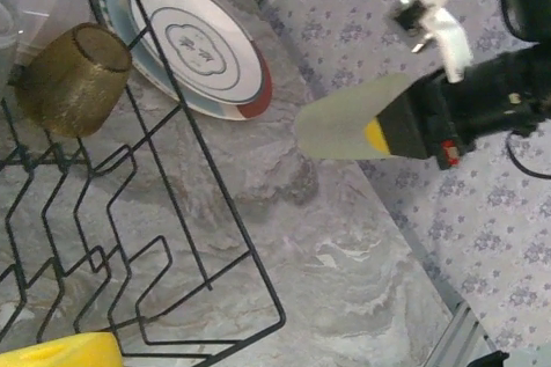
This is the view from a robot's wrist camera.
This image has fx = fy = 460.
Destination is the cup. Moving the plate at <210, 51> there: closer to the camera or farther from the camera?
Closer.
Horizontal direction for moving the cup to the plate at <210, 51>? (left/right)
Right.
